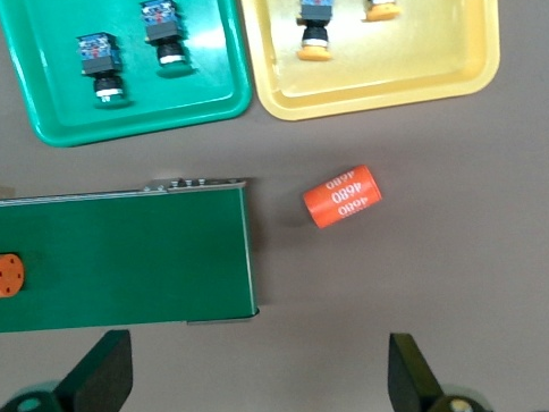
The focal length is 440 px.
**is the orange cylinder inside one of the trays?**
no, it's on the grey surface

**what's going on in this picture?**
a gripper camera looks down at a grey surface with a green tray and a yellow tray holding small parts, a dark green panel with an orange piece on it, and an orange cylinder with white writing.

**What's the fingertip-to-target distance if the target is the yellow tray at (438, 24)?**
approx 17.2 inches

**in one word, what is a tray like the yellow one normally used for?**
holding

